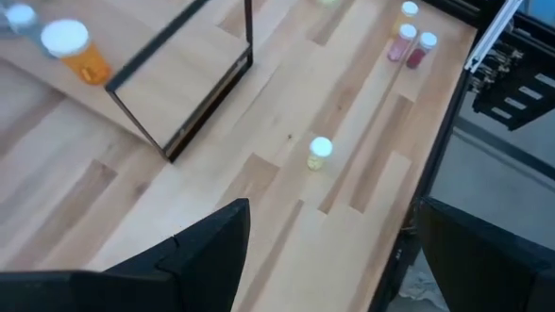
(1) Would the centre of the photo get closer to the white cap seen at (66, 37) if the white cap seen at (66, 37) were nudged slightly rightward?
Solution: yes
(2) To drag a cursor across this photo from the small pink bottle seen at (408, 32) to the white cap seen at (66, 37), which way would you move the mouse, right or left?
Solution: left
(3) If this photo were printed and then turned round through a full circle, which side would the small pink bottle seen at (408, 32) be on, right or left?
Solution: right
